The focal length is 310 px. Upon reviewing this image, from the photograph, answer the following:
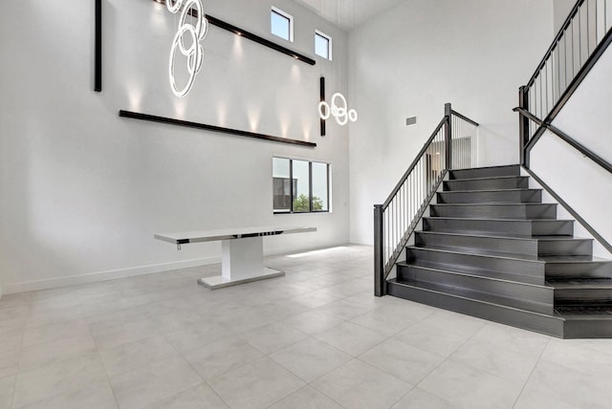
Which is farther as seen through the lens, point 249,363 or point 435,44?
point 435,44

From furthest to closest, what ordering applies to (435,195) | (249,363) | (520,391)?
(435,195)
(249,363)
(520,391)

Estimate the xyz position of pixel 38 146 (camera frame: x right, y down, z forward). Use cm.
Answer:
(-388, -84, 445)

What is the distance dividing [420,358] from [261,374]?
123 cm

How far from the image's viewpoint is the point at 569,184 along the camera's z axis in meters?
3.86

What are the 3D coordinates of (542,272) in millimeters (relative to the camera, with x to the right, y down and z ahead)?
(2424, 700, 3139)

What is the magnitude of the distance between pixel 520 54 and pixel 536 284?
510 centimetres

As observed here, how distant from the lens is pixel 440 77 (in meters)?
7.19

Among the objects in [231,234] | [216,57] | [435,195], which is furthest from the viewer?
[216,57]

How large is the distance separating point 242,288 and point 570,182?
4540 mm

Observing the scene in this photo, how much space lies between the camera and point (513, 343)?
103 inches

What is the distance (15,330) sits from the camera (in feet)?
10.0

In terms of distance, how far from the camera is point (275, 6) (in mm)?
7344

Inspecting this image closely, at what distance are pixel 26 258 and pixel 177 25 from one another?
4.66m

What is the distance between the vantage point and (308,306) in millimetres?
3670

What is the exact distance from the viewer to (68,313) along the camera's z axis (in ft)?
11.5

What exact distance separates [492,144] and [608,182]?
3297 millimetres

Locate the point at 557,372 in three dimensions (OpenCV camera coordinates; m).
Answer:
(1.79, 1.19, 2.18)

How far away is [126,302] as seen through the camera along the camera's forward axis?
12.7 feet

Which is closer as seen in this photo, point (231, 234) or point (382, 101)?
point (231, 234)

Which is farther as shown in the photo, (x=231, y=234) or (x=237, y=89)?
(x=237, y=89)

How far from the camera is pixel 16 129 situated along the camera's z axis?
430 centimetres

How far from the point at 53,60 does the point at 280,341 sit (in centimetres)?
521
